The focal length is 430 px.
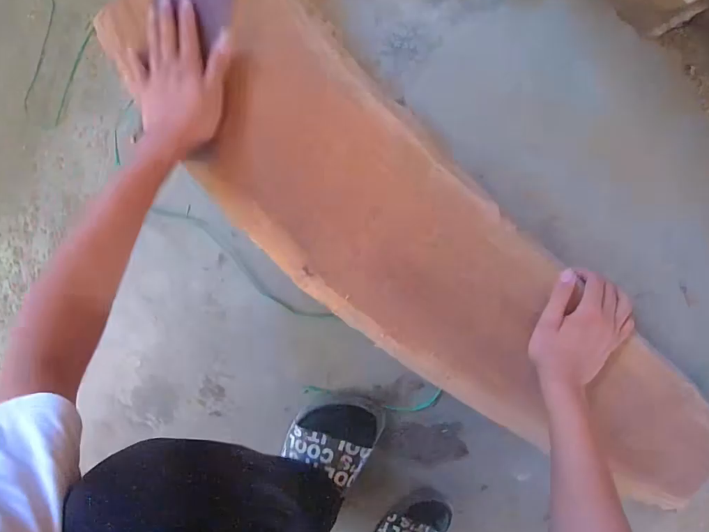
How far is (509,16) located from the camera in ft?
1.329

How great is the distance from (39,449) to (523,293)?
42.5 centimetres

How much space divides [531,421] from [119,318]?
1.957 feet

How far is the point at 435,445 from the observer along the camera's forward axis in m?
0.575

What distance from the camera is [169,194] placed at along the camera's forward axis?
524 millimetres

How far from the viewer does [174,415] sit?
0.605 m

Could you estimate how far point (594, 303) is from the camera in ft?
1.271

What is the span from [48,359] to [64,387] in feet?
0.084

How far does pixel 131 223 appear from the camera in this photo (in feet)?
1.125

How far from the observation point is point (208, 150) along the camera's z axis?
426 millimetres

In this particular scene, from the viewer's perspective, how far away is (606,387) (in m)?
0.427

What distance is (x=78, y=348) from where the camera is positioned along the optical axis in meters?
0.292

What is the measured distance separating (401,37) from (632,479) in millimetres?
647

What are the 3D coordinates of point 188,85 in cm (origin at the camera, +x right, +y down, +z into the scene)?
(-15.8, -17.5, 36.5)

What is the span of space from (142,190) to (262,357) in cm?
28.9

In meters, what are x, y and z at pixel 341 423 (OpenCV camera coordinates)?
(-0.016, 0.205, 0.534)

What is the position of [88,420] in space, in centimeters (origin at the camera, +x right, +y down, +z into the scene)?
(-49.2, 29.2, 65.2)

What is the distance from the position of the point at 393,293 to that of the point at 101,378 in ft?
1.753
